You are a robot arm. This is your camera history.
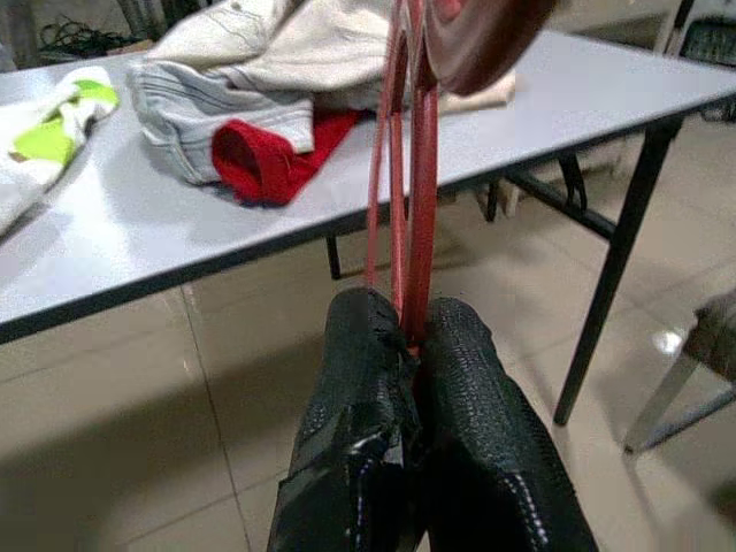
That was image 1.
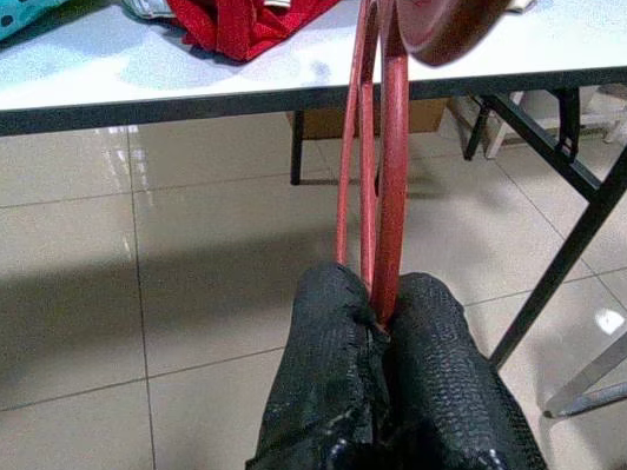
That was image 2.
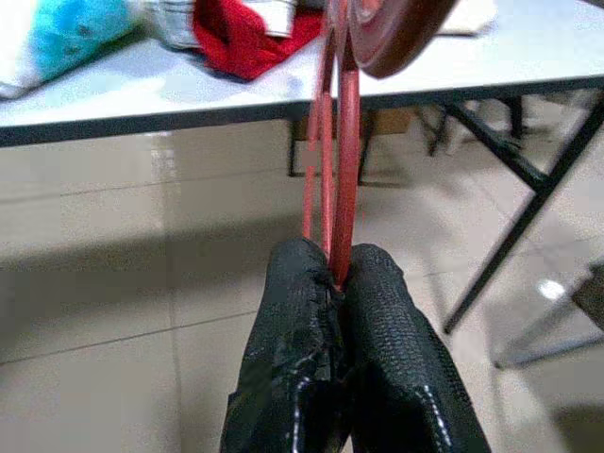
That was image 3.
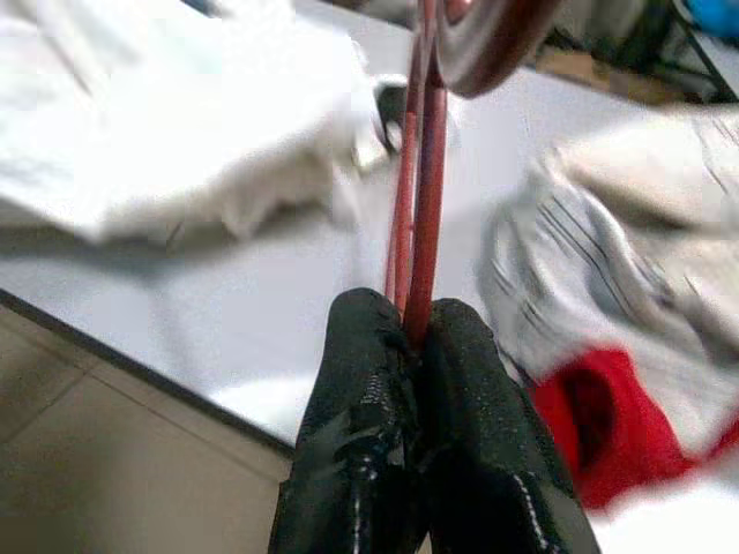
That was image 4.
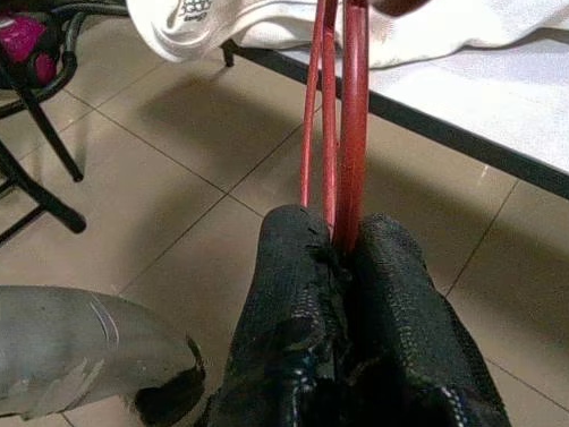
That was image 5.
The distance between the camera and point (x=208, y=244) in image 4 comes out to 28.8cm.
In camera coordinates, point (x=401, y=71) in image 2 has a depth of 7.3cm.
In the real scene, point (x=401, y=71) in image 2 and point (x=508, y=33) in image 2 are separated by 39.8cm, point to point.
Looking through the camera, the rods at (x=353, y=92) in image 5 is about 7.0cm away.
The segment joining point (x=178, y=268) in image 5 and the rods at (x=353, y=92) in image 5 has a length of 98.2cm.
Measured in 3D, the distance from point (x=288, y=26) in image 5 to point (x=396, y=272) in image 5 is 24.2cm.
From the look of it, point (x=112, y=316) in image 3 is 92.2cm from the camera.
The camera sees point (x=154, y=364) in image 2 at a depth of 92.1cm.
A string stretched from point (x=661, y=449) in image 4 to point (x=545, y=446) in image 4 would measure 17.2cm.
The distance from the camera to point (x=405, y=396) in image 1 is 6.6cm.
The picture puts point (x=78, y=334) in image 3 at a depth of 88.7cm.
